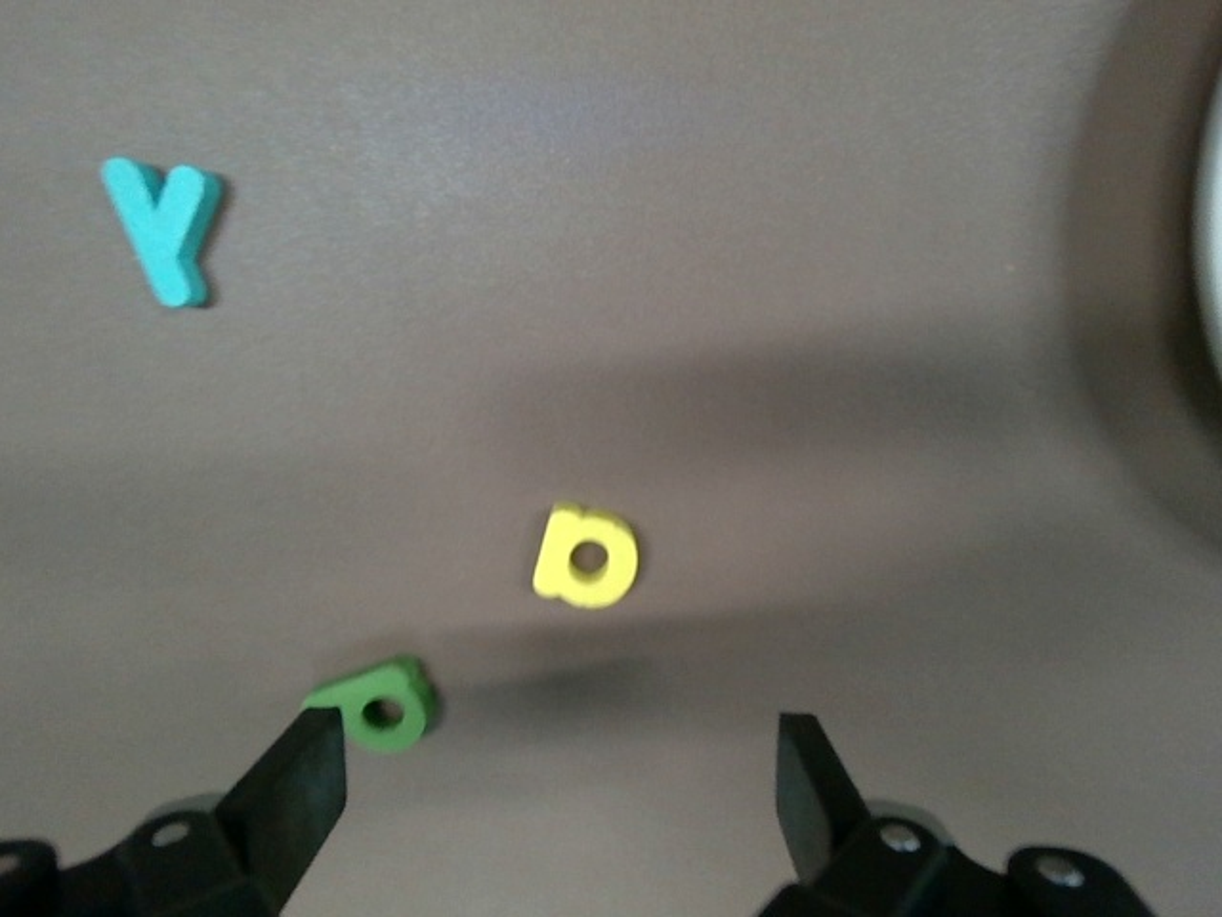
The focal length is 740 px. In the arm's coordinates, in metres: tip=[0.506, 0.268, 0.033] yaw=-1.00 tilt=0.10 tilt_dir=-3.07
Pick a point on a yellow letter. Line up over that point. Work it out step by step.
Yellow letter: at (562, 581)
Going straight down, the gripper lands at: (581, 650)
Gap right in the image ≈ -0.004 m
Gap up in the image ≈ 0.023 m
Image right, in the arm's axes = (cos(yaw), sin(yaw)) = (cos(-1.00), sin(-1.00)) = (0.540, -0.841)
Image up, in the arm's axes = (-sin(yaw), cos(yaw)) = (0.841, 0.540)
Move = gap right × image right + gap up × image up = -0.004 × (0.540, -0.841) + 0.023 × (0.841, 0.540) = (0.017, 0.016) m
Target = tip + move = (0.506, 0.268) + (0.017, 0.016) = (0.523, 0.284) m
Length of the move = √(0.017² + 0.016²) = 0.023 m
Lined up before the move (within 0.02 m)? 0.023 ≥ 0.02, so no
